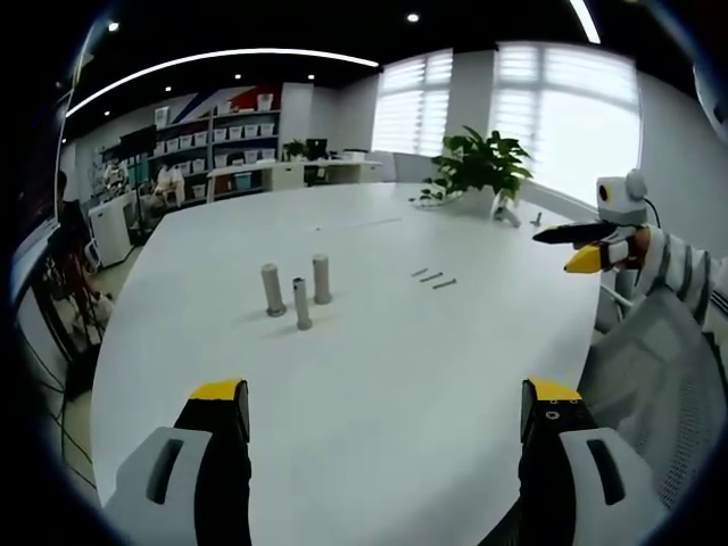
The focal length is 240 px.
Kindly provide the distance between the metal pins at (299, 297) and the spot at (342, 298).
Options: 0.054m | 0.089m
0.089m
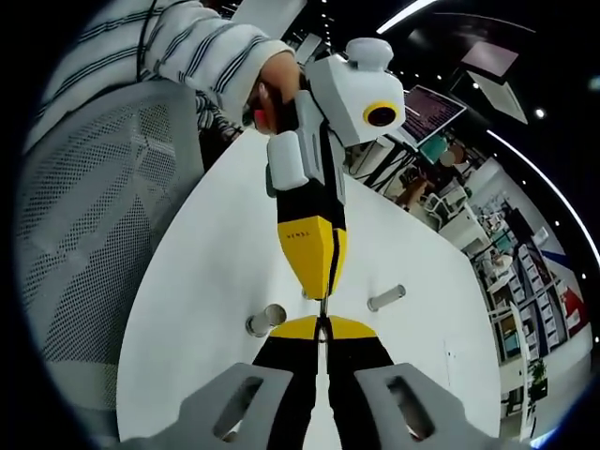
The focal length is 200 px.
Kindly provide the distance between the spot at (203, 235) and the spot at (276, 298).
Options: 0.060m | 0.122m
0.122m
